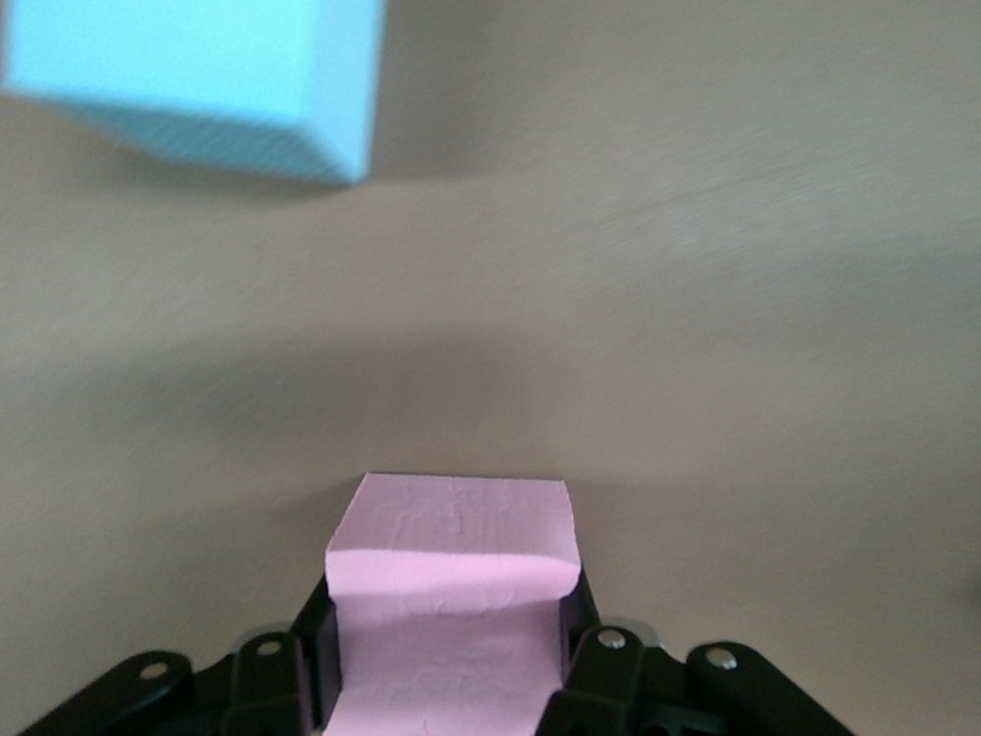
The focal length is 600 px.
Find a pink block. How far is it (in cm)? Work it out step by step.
Location: (451, 571)
Edge pixels: (337, 605), (557, 605)
Size in pixels = 557 − 337 = 220 px
Real size ≈ 4.7 cm
Distance = focal length × real size ÷ size in pixels = 600 × 4.7 ÷ 220 = 12.8 cm
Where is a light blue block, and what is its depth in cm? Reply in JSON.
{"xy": [261, 85], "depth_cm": 11.7}
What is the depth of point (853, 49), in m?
0.17
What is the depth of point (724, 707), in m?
0.10
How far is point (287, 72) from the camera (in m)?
0.12
